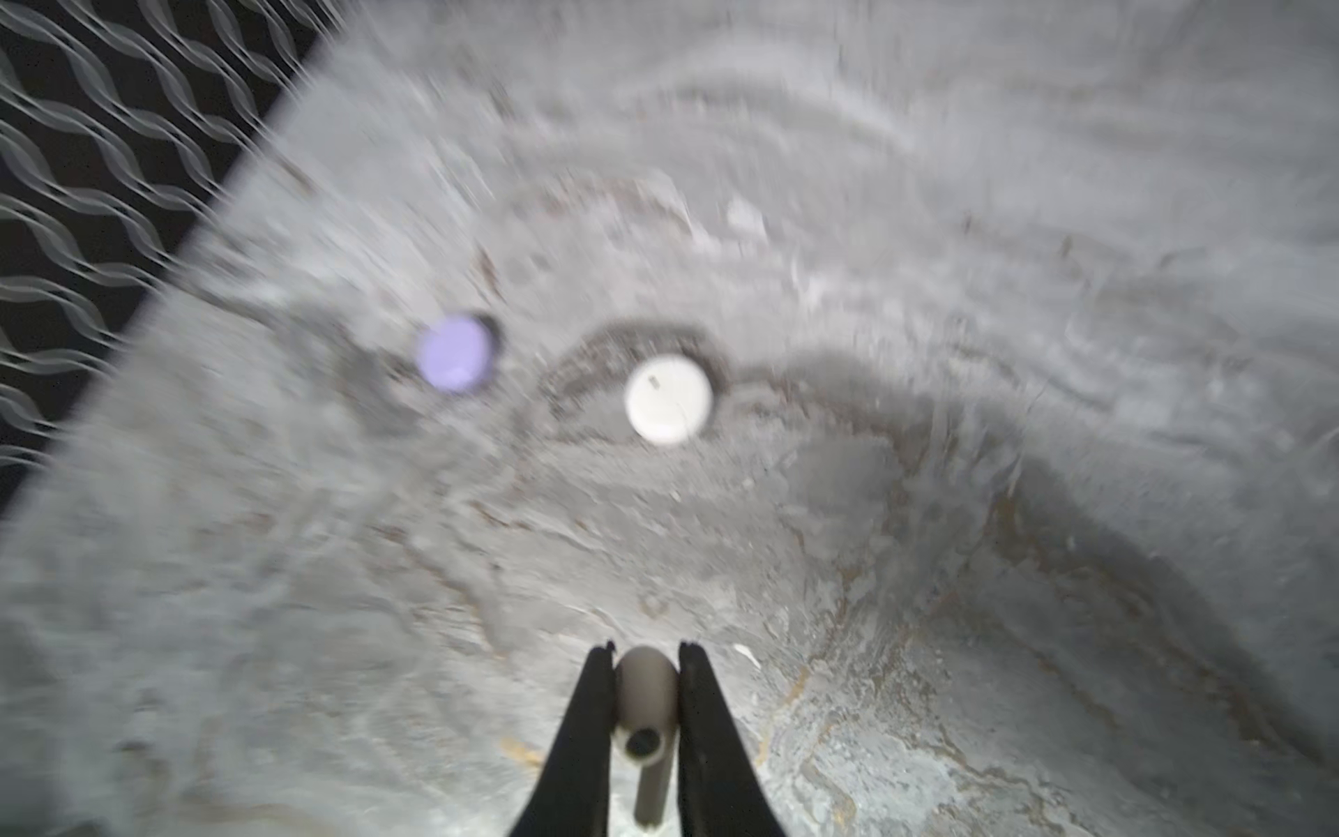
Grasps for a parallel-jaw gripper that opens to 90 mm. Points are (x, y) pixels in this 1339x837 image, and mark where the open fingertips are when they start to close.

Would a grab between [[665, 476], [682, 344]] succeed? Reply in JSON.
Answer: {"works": true}

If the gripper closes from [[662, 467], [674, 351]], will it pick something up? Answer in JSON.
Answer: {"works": true}

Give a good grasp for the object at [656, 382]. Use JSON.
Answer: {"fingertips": [[616, 427], [727, 386]]}

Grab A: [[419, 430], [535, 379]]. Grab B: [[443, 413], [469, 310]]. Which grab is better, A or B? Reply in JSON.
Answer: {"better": "B", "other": "misses"}

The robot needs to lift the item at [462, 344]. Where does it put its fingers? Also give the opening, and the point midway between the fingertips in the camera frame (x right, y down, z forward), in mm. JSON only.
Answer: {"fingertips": [[426, 401], [499, 320]], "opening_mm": 68, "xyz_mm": [-121, -30, 311]}

